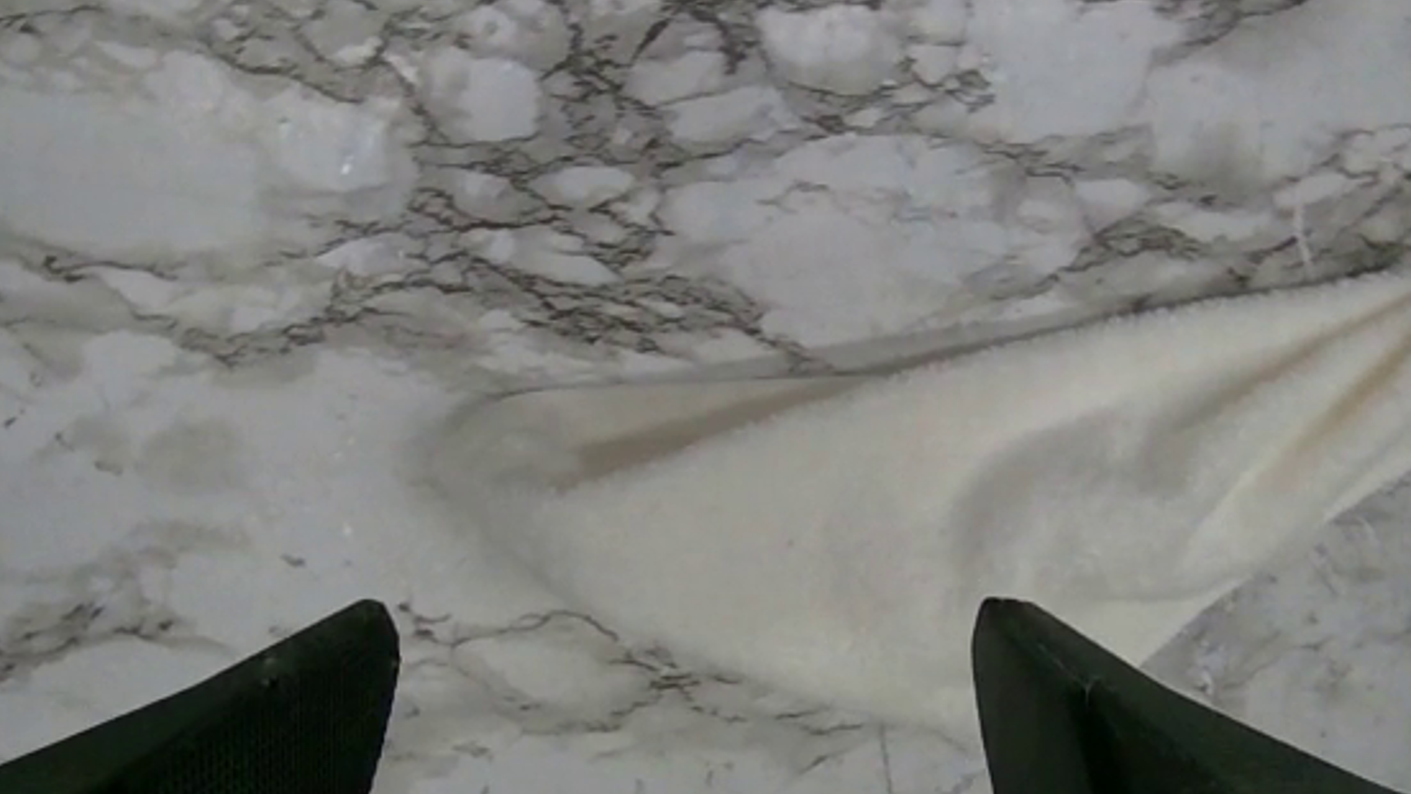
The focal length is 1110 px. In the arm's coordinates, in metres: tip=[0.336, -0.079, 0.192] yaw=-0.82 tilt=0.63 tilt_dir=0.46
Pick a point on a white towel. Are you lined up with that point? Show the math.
White towel: at (784, 523)
Spot straight below the gripper: (577, 387)
Error right in the picture ≈ 0.062 m
Error up in the picture ≈ -0.045 m
Picture right, in the arm's axes = (cos(yaw), sin(yaw)) = (cos(-0.82), sin(-0.82)) = (0.682, -0.731)
Picture up, in the arm's axes = (-sin(yaw), cos(yaw)) = (0.731, 0.682)
Move = error right · picture right + error up · picture up = 0.062 · (0.682, -0.731) + (-0.045) · (0.731, 0.682) = (0.009, -0.076) m
Goal = tip + move = (0.336, -0.079) + (0.009, -0.076) = (0.345, -0.155) m
Length of the move = √(0.009² + (-0.076)²) = 0.077 m
Lined up (within 0.02 m)? 0.077 ≥ 0.02, so no
